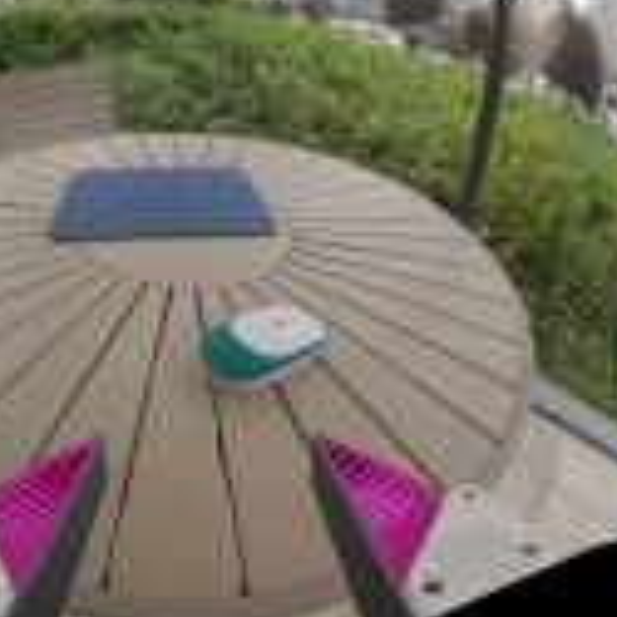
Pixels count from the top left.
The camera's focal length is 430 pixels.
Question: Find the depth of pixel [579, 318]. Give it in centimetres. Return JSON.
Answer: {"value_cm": 148.3}

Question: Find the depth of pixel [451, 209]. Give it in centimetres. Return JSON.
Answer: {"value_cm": 158.3}

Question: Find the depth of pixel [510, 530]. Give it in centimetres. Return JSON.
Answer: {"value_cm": 8.9}

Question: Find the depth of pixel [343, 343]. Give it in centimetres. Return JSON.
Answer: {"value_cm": 35.4}

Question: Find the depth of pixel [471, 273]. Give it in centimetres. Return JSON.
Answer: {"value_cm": 49.5}

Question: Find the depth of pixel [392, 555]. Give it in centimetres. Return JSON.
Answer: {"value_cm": 8.9}

